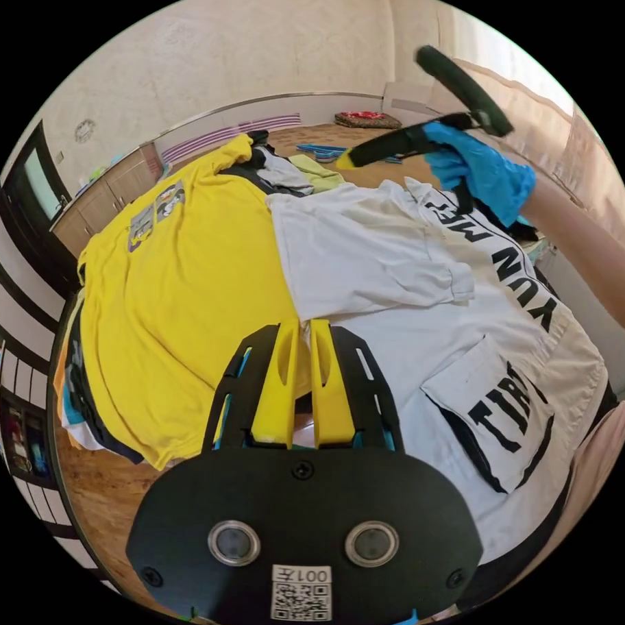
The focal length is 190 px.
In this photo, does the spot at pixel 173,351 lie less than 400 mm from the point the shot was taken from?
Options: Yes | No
Yes
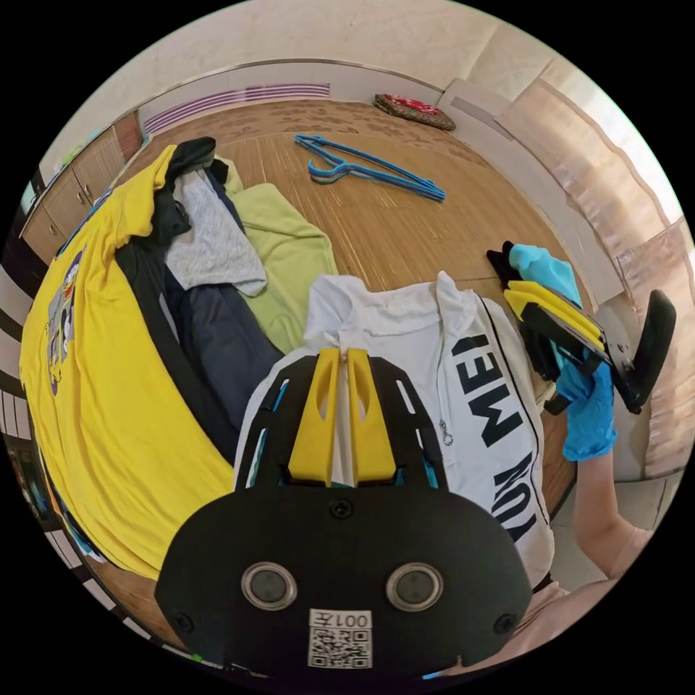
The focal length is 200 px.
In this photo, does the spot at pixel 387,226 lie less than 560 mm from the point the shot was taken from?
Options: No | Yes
Yes
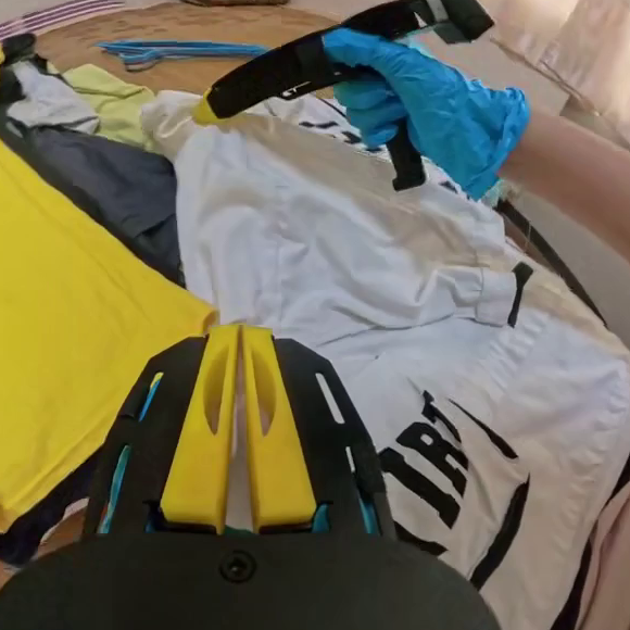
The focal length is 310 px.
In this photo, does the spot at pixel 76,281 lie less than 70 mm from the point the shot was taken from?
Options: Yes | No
No
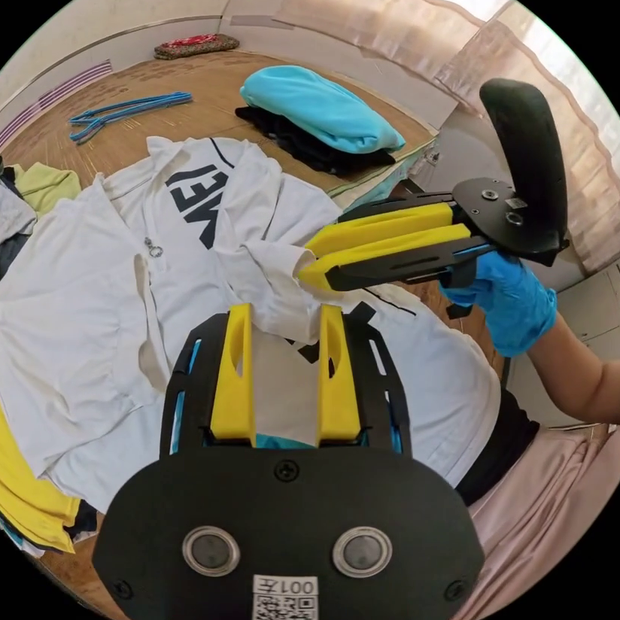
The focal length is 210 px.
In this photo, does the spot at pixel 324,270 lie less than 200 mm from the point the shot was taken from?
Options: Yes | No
Yes
